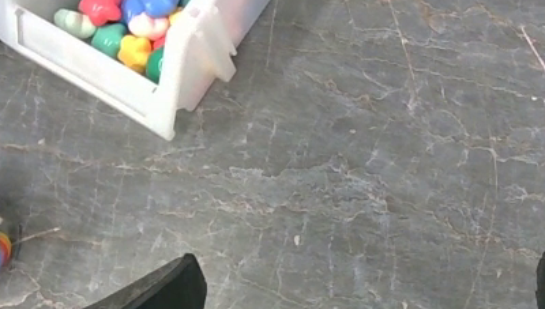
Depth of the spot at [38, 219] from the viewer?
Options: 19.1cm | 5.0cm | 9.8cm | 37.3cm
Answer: 37.3cm
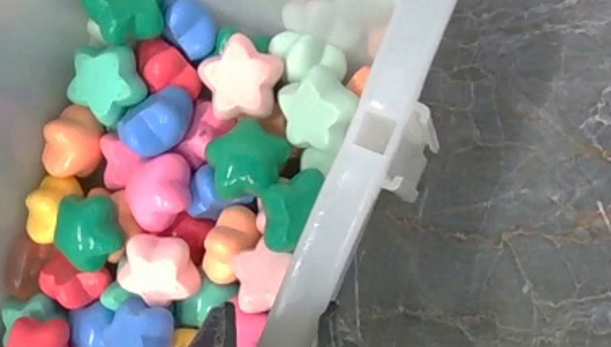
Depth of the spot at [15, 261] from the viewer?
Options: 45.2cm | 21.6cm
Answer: 21.6cm
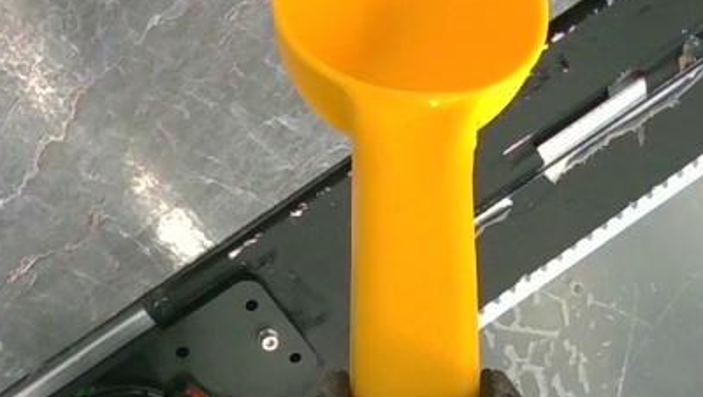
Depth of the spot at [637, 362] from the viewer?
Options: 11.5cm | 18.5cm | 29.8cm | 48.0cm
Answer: 48.0cm
